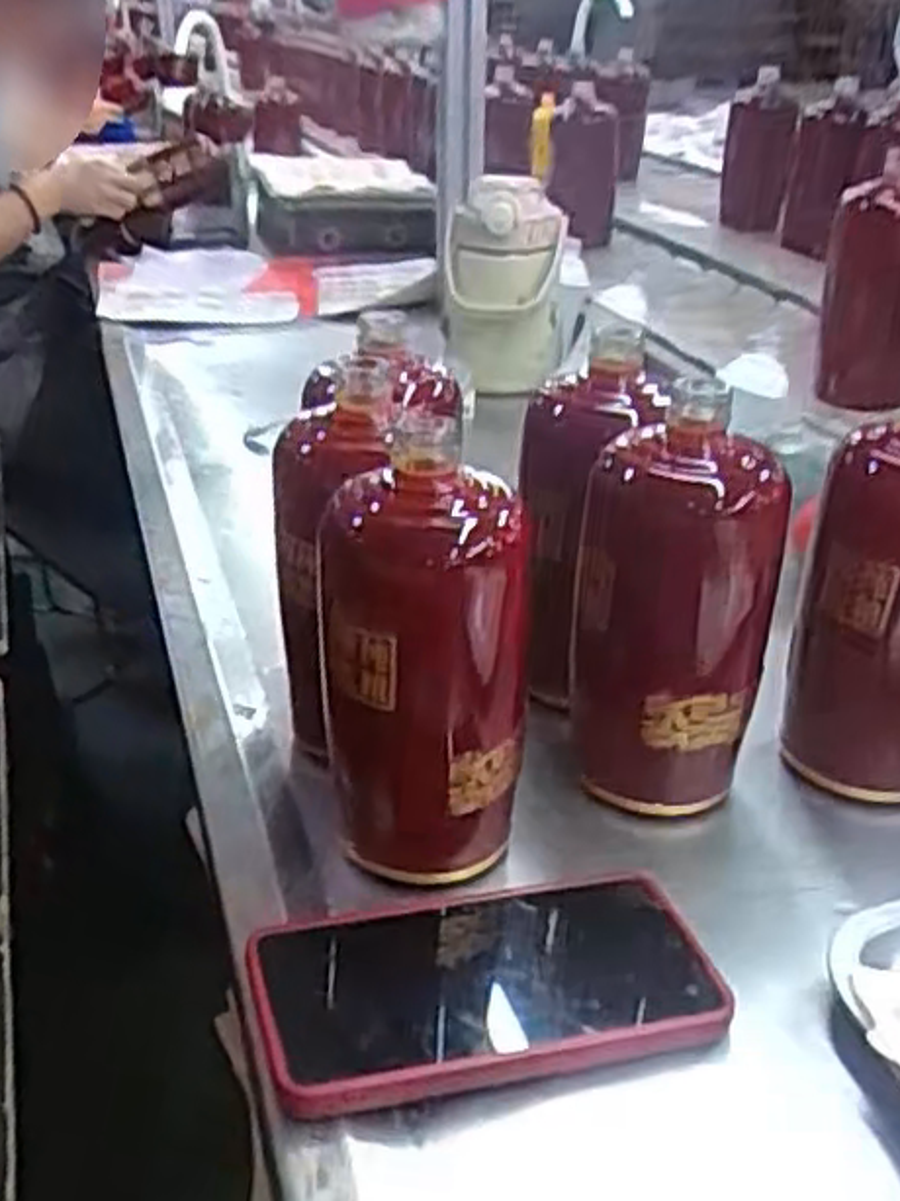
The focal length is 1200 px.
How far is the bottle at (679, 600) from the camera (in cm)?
52.5
